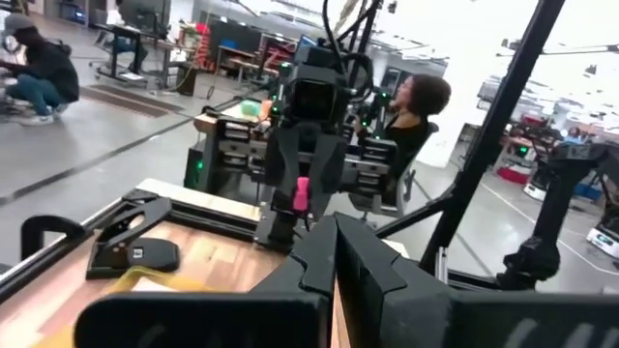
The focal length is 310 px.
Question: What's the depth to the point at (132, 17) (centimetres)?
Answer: About 487.7 cm.

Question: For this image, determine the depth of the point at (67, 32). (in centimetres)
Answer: About 512.1 cm.

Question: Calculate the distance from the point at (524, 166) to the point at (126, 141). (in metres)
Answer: About 6.243 m.

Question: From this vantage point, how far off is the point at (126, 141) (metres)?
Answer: About 3.367 m.

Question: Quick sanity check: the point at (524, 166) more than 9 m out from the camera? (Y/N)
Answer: N.

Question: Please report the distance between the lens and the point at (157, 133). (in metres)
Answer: About 3.865 m.

